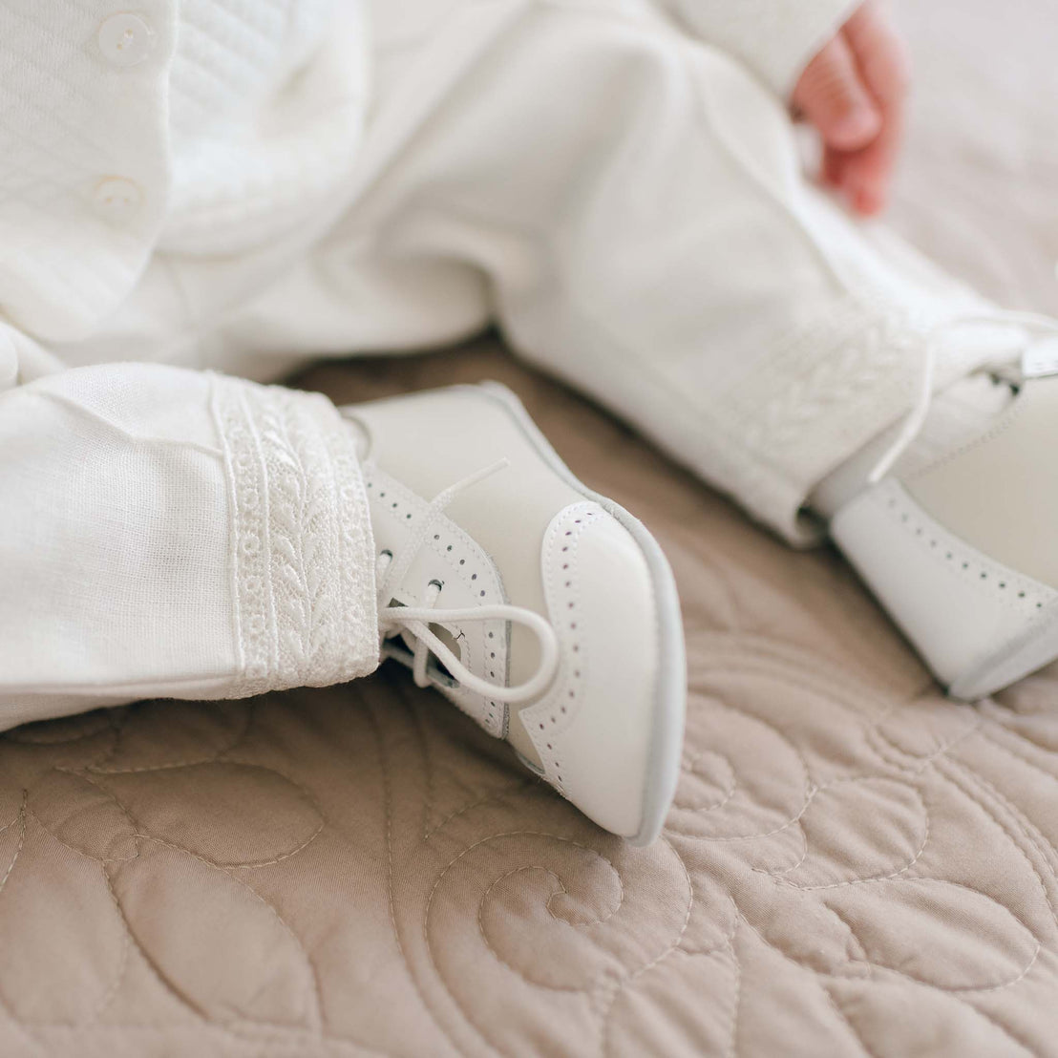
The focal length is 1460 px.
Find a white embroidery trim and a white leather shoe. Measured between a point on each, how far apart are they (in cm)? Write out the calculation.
White embroidery trim: pixel (295, 540), depth: about 30.4 cm
White leather shoe: pixel (526, 599), depth: about 29.9 cm
Difference across the image: about 4.9 cm
Depth difference = 30.4 - 29.9 = 0.5 cm
Straight-line distance = sqrt(difference across the image^2 + depth difference^2) = sqrt(4.9^2 + 0.5^2) = 4.9 cm
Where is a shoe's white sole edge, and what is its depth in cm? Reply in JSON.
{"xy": [666, 629], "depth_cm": 28.6}
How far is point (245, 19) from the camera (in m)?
0.33
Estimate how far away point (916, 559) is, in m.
0.34
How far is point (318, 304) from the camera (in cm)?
38.8
